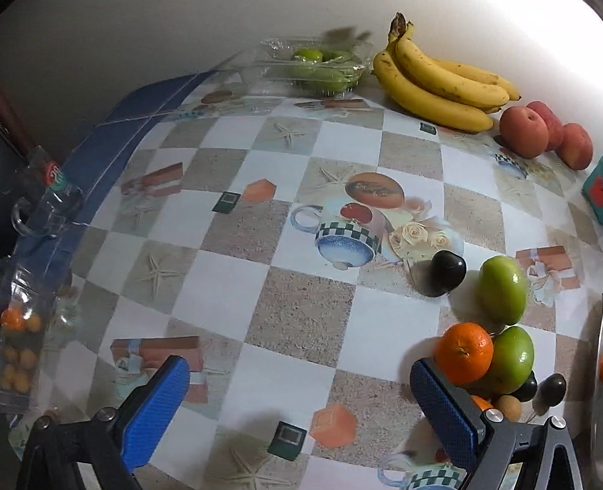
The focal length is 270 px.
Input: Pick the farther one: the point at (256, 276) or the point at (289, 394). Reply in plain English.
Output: The point at (256, 276), by depth.
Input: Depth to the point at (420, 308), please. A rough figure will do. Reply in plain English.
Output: The depth is 7 inches.
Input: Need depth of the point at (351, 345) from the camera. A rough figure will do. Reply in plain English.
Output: Close to 7 inches.
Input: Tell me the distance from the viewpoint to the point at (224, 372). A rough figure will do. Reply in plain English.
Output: It's about 7 inches away.
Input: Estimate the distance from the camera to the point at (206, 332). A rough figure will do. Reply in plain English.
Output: That's 7 inches.
